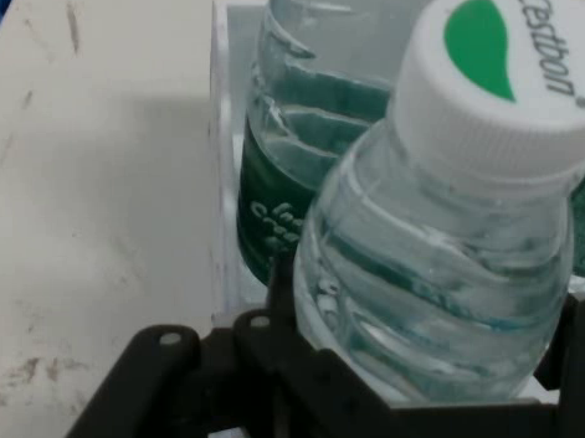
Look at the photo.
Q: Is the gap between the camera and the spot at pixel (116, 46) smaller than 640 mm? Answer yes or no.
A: yes
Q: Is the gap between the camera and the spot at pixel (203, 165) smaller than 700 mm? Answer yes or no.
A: yes
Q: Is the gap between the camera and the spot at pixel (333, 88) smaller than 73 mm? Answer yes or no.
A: no
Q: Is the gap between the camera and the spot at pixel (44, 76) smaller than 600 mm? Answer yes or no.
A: yes
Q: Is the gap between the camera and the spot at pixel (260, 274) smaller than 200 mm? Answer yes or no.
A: no
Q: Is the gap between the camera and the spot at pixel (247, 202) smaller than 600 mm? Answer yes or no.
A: yes
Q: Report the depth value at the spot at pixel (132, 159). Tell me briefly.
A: Depth: 321 mm.
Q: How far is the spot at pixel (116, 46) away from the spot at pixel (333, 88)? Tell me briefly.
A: They're about 205 mm apart.
